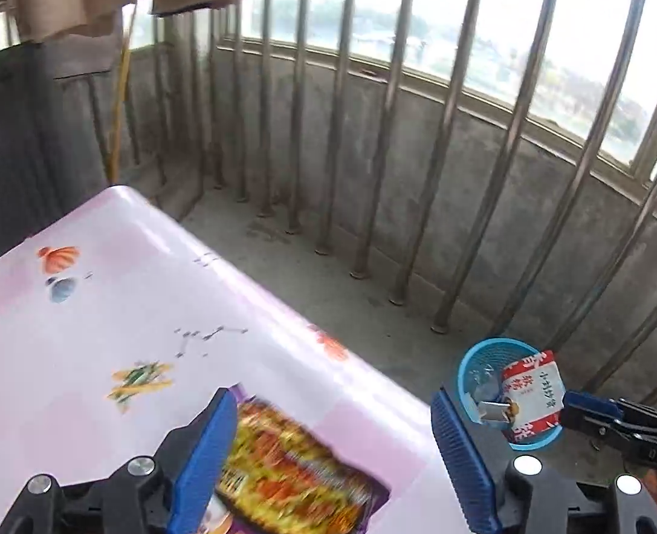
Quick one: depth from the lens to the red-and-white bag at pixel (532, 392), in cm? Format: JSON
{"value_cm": 64.5}
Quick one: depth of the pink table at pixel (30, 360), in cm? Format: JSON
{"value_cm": 30.7}
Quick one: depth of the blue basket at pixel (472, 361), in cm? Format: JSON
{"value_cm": 68.4}
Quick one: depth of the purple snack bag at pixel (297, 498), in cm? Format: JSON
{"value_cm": 23.6}
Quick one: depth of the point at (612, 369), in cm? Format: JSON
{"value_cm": 64.2}
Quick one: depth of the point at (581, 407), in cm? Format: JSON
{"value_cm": 22.8}
